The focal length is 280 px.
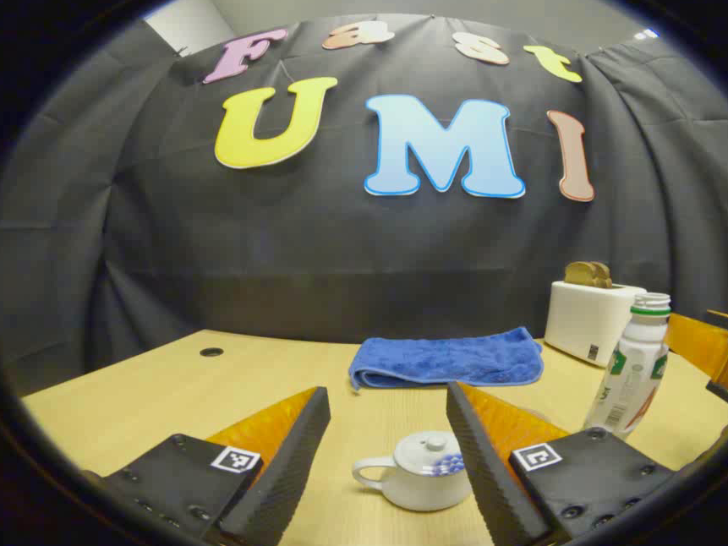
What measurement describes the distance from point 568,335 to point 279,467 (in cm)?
62.7

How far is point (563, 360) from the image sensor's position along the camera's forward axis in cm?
44.2

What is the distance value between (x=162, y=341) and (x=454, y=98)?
1.27 meters

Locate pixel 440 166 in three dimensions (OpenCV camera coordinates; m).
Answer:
(0.196, -0.320, 0.648)

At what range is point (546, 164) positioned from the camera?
0.61 meters

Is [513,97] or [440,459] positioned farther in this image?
[513,97]

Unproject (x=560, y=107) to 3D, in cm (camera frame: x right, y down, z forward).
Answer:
(67.3, -67.7, 59.5)

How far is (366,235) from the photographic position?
672 mm

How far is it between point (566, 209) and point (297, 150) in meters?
0.79

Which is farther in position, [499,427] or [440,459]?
[440,459]

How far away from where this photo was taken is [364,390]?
43.0 cm

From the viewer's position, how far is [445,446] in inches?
6.63

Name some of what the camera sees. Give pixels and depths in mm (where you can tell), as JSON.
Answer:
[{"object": "teapot", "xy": [415, 473], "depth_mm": 144}, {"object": "water bottle", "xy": [632, 369]}]

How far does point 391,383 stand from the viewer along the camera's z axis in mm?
440

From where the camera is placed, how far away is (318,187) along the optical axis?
674 mm

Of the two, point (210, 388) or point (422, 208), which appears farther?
point (422, 208)

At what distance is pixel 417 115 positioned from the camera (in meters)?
0.65

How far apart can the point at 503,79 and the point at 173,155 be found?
1.16m
